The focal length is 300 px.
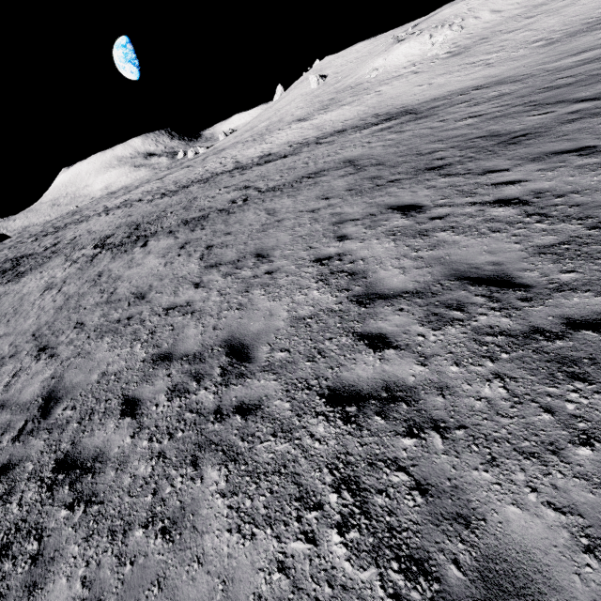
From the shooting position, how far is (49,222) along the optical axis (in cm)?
7662

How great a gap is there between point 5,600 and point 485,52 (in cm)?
4470

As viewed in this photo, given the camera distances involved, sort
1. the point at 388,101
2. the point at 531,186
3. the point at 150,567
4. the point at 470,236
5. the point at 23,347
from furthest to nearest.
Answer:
1. the point at 388,101
2. the point at 23,347
3. the point at 531,186
4. the point at 470,236
5. the point at 150,567

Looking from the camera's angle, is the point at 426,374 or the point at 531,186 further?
the point at 531,186

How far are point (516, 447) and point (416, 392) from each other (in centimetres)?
98

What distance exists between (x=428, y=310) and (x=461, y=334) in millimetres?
694

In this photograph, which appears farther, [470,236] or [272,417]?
[470,236]

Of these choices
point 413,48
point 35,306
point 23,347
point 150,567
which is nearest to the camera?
point 150,567

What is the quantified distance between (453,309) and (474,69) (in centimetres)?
3403

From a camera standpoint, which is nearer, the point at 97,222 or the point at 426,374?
the point at 426,374

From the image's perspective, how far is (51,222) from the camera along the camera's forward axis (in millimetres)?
74438

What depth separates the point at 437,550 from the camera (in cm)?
217

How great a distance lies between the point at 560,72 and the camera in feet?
51.0

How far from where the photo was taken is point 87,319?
30.3 ft

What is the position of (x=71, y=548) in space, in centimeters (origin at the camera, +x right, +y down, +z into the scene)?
(-242, 263, 319)

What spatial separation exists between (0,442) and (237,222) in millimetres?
9926

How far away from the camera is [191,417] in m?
4.24

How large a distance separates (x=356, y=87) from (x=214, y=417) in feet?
168

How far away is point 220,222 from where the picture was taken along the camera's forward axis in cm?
1396

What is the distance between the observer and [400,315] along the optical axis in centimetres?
452

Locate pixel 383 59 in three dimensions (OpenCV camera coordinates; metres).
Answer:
(12.03, -34.87, 43.50)

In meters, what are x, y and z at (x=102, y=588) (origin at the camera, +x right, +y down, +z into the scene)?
(-1.81, 2.64, 2.75)

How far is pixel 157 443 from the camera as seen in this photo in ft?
13.3
